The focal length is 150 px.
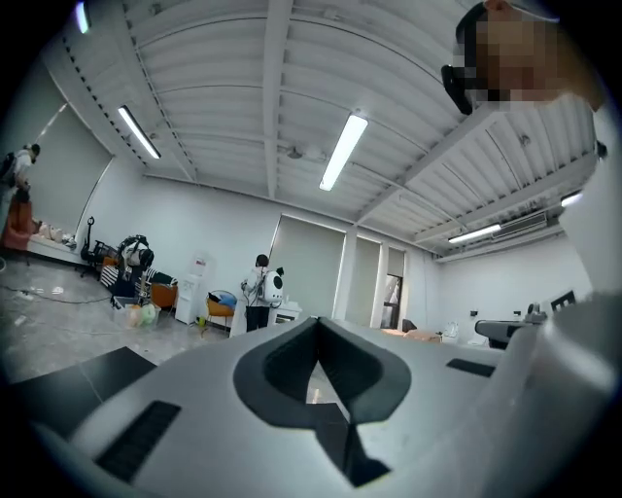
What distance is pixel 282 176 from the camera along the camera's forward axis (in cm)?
245.3

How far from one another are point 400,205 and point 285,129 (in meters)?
2.350

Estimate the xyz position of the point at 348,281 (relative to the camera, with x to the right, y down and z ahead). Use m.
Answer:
(0.749, 0.748, 3.123)

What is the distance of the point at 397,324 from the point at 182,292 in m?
4.771

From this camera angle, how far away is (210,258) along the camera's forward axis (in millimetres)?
2511

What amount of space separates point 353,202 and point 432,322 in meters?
4.148

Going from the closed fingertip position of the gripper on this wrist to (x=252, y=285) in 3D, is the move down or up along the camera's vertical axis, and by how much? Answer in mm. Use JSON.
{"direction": "down", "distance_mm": 465}

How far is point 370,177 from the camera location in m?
2.078

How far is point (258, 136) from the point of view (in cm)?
163.0

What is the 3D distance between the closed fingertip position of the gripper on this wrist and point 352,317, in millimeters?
3351

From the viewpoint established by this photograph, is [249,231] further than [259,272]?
Yes

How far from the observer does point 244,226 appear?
2.833m

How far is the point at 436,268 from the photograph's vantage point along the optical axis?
12.487 feet

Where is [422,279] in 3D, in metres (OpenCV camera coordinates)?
(3.058, 0.913, 3.568)

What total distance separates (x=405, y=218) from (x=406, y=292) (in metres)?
1.907

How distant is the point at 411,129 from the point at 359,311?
3.330 metres

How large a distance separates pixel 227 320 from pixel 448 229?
4.617m

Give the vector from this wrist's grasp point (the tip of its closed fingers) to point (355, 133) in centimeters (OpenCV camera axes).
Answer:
(37.9, -112.8, 104.7)

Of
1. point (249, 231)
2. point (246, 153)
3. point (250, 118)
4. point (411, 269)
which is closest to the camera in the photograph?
point (250, 118)

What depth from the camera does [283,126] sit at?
4.908 ft

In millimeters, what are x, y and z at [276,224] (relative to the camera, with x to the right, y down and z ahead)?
(-798, -494, 3035)

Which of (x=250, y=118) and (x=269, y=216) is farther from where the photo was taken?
(x=269, y=216)

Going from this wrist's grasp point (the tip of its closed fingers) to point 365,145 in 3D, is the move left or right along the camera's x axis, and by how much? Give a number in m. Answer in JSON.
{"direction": "right", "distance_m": 0.636}

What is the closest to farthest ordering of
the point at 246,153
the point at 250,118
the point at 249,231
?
the point at 250,118, the point at 246,153, the point at 249,231

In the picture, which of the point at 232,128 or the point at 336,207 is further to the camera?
the point at 336,207

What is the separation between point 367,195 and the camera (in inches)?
99.55

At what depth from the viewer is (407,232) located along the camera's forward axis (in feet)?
11.261
